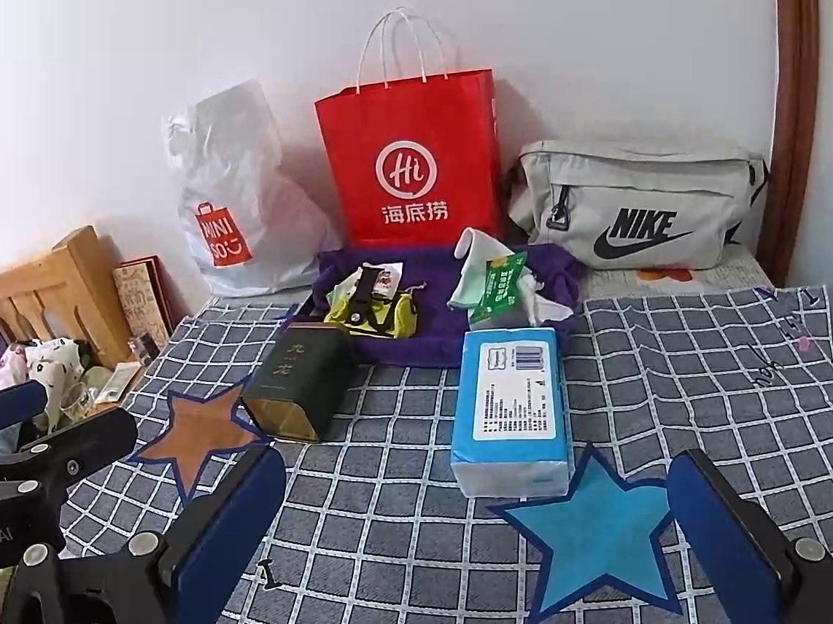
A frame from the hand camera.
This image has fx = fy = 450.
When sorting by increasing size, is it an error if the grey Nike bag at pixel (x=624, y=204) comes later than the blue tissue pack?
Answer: no
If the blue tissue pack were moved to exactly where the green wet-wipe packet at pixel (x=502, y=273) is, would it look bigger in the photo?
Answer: no
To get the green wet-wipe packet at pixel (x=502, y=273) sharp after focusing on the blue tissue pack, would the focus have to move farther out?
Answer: yes
